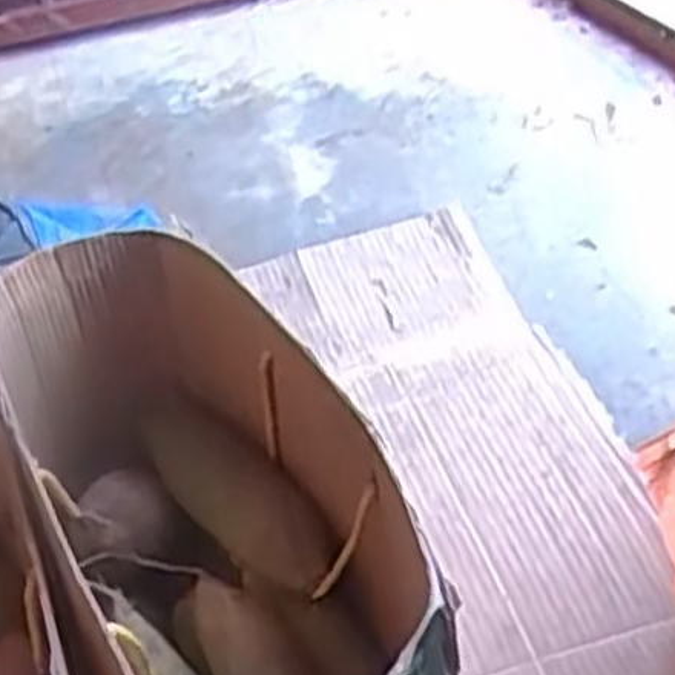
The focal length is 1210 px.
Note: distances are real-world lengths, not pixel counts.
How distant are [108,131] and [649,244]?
21.95 inches

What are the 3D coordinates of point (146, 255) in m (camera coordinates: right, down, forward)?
(-0.121, -0.051, 0.767)

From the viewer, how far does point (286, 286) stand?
44.01 inches

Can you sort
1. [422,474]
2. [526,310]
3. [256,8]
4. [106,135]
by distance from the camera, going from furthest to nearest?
[256,8] > [106,135] > [526,310] > [422,474]

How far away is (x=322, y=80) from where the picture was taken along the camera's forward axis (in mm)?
1346

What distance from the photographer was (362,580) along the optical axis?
700 millimetres

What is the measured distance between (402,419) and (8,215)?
479 millimetres

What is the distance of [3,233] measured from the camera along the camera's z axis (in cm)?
121.6

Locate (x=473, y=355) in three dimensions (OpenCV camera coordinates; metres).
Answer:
(0.115, 0.016, 1.041)

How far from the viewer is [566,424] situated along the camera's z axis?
972mm

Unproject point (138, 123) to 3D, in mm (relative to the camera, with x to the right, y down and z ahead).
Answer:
(-218, -232, 1339)

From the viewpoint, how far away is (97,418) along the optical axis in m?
0.803

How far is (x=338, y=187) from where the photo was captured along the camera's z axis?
3.977ft

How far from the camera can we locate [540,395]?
0.999m

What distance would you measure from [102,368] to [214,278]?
0.104m

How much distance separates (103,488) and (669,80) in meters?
0.781

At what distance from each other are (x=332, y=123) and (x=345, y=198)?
0.515ft

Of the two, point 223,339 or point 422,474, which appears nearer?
point 223,339

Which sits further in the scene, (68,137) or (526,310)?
(68,137)

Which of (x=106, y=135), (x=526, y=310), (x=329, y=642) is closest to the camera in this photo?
(x=329, y=642)

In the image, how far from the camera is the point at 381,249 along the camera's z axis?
114.1 centimetres

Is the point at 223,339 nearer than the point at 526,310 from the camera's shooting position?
Yes

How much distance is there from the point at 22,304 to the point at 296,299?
40.3 centimetres
